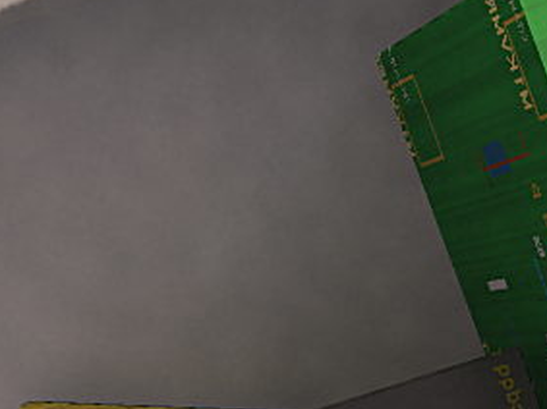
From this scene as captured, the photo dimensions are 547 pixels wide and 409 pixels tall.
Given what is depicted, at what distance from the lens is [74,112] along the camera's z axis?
17.98 inches

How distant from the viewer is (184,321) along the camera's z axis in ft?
1.498

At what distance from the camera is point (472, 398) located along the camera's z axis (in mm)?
400

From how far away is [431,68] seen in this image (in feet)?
1.399

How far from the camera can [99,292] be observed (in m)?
0.455

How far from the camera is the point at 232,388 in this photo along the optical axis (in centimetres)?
45.7

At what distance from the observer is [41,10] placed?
17.65 inches
